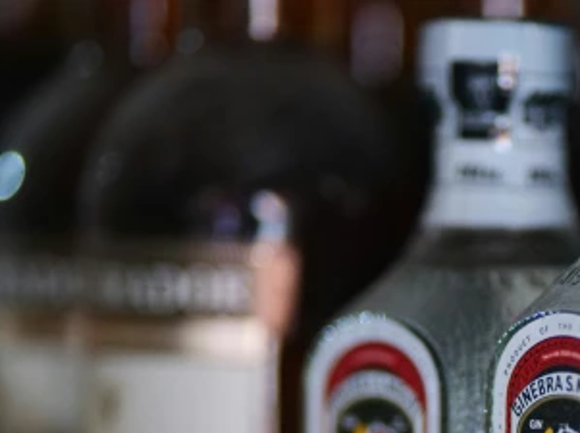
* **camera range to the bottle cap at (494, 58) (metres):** 0.717
